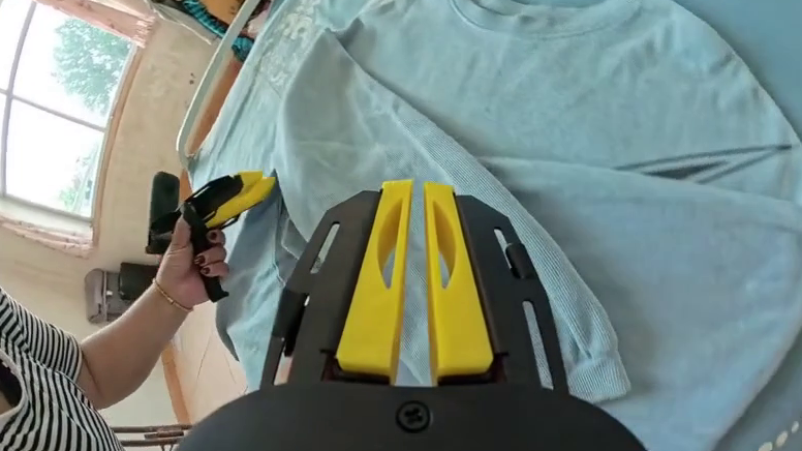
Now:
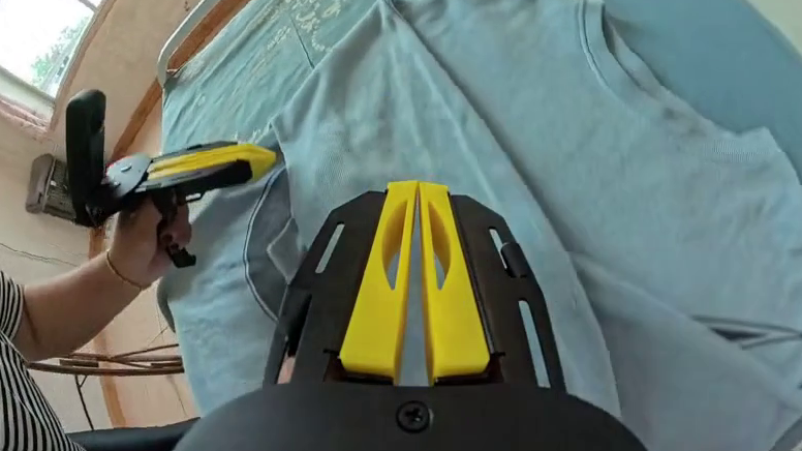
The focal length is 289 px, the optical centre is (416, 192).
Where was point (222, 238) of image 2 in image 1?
[257, 255]
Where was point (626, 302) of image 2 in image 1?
[537, 173]
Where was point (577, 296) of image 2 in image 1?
[493, 184]
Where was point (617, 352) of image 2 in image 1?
[547, 219]
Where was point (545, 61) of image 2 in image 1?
[431, 33]
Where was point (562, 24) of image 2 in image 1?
[439, 0]
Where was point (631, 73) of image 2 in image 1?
[491, 8]
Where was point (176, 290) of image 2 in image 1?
[232, 316]
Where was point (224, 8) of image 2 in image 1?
[221, 96]
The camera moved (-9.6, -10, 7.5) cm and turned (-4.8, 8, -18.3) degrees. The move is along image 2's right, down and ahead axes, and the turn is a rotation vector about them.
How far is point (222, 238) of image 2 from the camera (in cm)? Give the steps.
Match in image 1: (257, 255)
Lens distortion: too large to triangulate
Depth by eye ~ 39.0 cm
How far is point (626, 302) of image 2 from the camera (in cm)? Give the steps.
Match in image 1: (537, 173)
Lens distortion: too large to triangulate
Depth by eye ~ 19.4 cm
